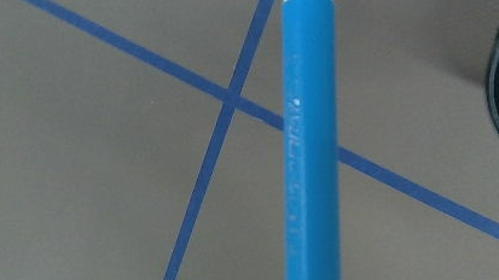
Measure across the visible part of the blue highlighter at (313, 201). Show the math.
Real size ≈ 1.5 cm
Opposite edges: (285, 202), (338, 201)
Apparent size = √((338 - 285)² + (202 - 201)²) = 53 px
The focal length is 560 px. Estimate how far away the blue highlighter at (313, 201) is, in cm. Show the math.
Distance = focal length × real size / apparent size = 560 × 1.5 / 53 = 15.8 cm
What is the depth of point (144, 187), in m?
0.455
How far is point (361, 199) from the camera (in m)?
0.388
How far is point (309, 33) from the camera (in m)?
0.156
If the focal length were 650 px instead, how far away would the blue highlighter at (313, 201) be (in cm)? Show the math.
Distance = focal length × real size / apparent size = 650 × 1.5 / 53 = 18.4 cm
